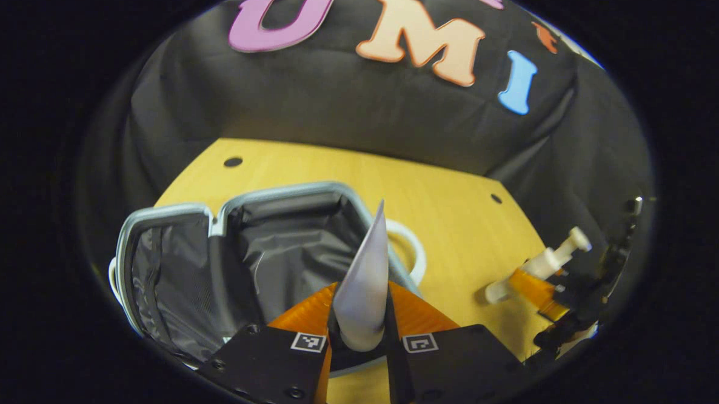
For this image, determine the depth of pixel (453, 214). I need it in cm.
Around 44.4 cm.
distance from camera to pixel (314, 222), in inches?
Around 12.7 in.
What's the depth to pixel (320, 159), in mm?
Around 507 mm.
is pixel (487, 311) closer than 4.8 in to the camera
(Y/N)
N.
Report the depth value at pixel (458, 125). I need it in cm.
Around 49.0 cm.
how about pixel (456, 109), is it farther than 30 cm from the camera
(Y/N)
Y.
